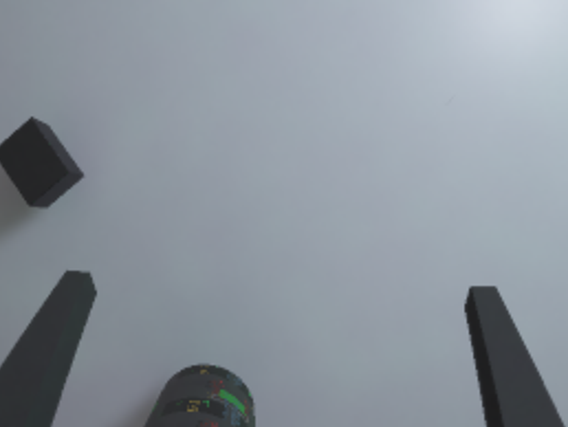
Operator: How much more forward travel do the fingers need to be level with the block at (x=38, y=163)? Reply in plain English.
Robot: 12.6 cm in the pointing direction.
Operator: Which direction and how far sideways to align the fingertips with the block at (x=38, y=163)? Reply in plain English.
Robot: I'd say 13.5 cm left.
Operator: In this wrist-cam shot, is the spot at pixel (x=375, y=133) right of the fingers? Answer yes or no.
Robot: yes
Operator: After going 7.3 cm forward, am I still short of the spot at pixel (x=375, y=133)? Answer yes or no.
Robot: yes
